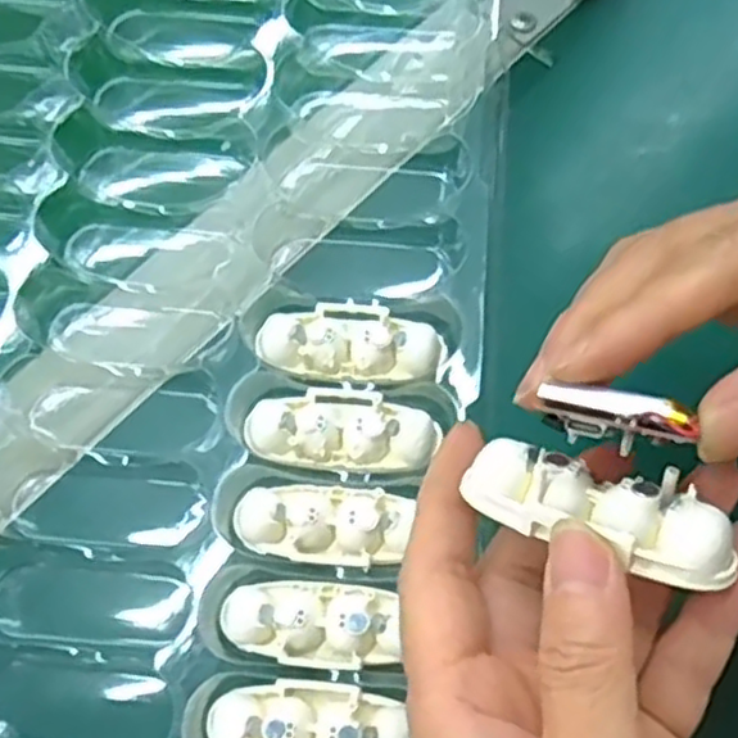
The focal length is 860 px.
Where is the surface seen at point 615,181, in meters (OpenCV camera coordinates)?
(0.096, -0.073, 0.336)

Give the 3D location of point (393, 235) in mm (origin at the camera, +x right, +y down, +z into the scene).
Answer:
(9, -49, 319)

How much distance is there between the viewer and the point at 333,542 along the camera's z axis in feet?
0.902

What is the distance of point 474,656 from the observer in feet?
0.641

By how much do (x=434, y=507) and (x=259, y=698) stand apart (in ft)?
0.304

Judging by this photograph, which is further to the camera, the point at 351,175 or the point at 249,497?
the point at 351,175

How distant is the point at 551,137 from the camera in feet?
1.108

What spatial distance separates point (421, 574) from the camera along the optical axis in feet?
0.675

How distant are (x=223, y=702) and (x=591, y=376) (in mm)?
151

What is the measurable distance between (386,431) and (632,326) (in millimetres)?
106

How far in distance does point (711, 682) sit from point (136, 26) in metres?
0.327

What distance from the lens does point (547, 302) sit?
0.341 metres

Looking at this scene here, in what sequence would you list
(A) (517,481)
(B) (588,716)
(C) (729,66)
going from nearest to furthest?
(B) (588,716)
(A) (517,481)
(C) (729,66)

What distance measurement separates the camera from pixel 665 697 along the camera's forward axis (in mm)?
195

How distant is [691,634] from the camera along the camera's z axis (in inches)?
7.73

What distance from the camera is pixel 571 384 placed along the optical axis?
0.197m

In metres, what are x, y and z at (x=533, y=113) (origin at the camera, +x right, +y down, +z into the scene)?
(0.064, -0.100, 0.340)

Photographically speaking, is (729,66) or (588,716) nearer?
(588,716)

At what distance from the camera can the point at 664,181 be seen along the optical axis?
0.334 meters

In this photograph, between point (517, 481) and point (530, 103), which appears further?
point (530, 103)

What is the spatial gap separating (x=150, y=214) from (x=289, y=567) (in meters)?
0.140

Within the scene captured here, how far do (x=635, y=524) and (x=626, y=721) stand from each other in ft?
0.142

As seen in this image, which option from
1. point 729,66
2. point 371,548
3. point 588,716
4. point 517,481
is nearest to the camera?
point 588,716
